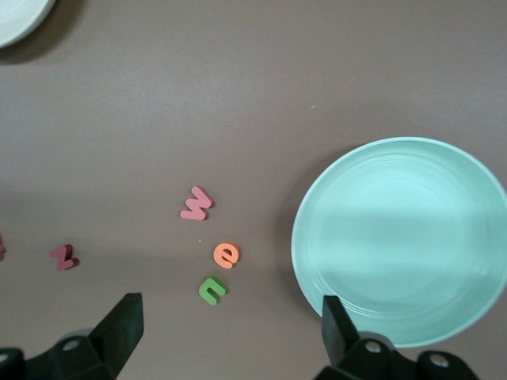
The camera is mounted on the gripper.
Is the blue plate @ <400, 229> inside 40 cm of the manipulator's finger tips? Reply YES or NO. YES
